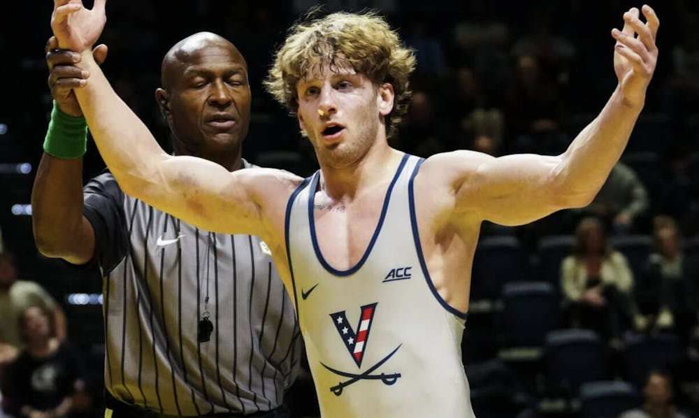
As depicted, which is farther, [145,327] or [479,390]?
[479,390]

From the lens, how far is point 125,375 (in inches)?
262

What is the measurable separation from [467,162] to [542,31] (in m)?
16.6

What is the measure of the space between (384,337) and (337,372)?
19 centimetres

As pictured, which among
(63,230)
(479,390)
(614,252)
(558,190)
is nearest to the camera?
(558,190)

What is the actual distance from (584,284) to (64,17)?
11.5m

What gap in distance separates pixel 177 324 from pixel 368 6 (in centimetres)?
1677

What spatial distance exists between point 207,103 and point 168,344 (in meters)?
0.87

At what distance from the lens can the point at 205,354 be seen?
662 centimetres

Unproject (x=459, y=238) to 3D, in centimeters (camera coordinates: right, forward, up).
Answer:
(31, 563, -8)

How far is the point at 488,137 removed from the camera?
1925 cm

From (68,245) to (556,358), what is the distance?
9640mm

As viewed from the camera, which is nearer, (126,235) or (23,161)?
(126,235)

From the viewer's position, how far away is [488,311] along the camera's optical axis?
1665cm

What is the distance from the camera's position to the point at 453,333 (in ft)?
18.1

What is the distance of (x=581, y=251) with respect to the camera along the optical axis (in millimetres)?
16738

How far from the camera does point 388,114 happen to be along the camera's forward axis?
243 inches

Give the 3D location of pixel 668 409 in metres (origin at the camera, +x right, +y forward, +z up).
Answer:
(2.33, 14.73, -1.46)

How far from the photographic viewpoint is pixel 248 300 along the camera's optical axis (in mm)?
6798

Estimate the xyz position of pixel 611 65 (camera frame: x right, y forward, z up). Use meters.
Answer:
(3.04, 23.44, 1.67)

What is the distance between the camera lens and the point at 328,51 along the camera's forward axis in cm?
579

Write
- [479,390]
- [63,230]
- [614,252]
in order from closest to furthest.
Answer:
[63,230] < [479,390] < [614,252]
